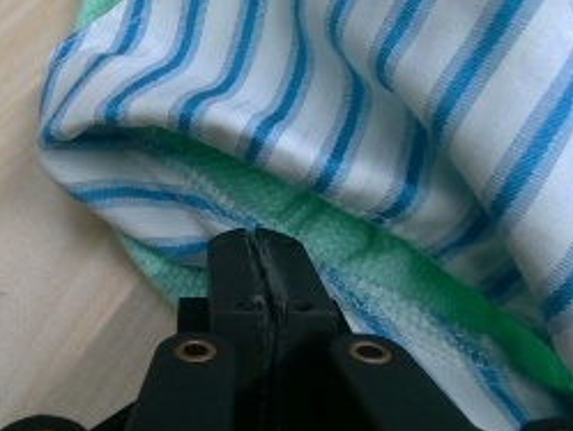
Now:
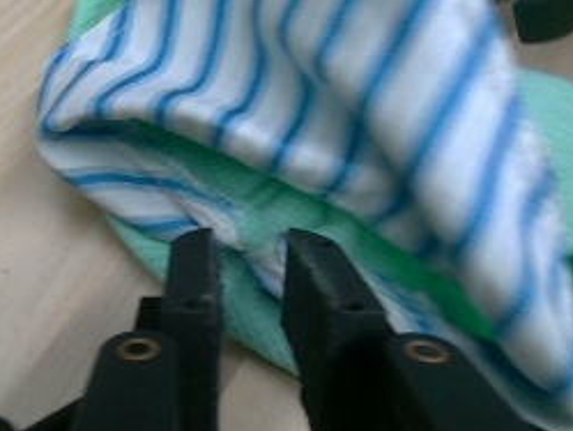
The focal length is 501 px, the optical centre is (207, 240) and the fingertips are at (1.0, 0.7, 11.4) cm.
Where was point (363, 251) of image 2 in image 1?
[418, 285]
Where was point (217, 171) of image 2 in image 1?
[246, 185]
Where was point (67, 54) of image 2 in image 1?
[75, 45]
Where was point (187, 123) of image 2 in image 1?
[216, 132]
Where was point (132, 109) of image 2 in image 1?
[151, 115]
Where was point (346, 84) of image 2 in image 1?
[417, 91]
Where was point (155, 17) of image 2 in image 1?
[177, 3]
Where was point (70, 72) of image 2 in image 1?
[78, 67]
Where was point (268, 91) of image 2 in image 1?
[310, 94]
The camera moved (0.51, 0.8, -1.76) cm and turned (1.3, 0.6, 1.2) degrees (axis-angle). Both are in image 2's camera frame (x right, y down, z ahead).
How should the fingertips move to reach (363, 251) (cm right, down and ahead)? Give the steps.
Same point in image 1: (418, 285)
Lens distortion: small
Without the rotation = (418, 285) rotated by (-1.3, -0.6, -1.2) degrees = (413, 292)
Parallax in x = 413 − 363 = 50 px
Pixels from centre = 413 − 207 = 206 px
Depth = (focal length × move right − pixels from centre × move ahead) / parallax = (501 × 0.51 − 206 × (-1.76)) / 50 = (255.51 − (-362.56)) / 50 = 618.07 / 50 = 12.4 cm
Right of the camera = (x − centre x) × depth / focal length = (363 − 207) × 12.4 / 501 = 3.9 cm
Down from the camera = (y − centre y) × depth / focal length = (251 − 240) × 12.4 / 501 = 0.3 cm
Offset = (right, down, depth) − fingertips = (3.9, 0.3, 12.4) − (1.0, 0.7, 11.4) = (2.9, -0.4, 1.0) cm
Is that point where the fingertips would close? maybe
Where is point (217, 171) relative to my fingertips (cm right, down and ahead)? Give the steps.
Same point in image 1: (246, 185)
Lens distortion: small
Without the rotation = (246, 185) rotated by (-1.3, -0.6, -1.2) degrees = (240, 196)
Parallax in y = 196 − 171 = 25 px
Pixels from centre = 196 − 240 = -44 px
Depth = (focal length × move down − pixels from centre × move ahead) / parallax = (501 × 0.8 − (-44) × (-1.76)) / 25 = (400.8 − 77.44) / 25 = 323.36 / 25 = 12.9 cm
Right of the camera = (x − centre x) × depth / focal length = (217 − 207) × 12.9 / 501 = 0.3 cm
Down from the camera = (y − centre y) × depth / focal length = (171 − 240) × 12.9 / 501 = -1.8 cm
Offset = (right, down, depth) − fingertips = (0.3, -1.8, 12.9) − (1.0, 0.7, 11.4) = (-0.7, -2.5, 1.5) cm
Is that point where the fingertips would close? no
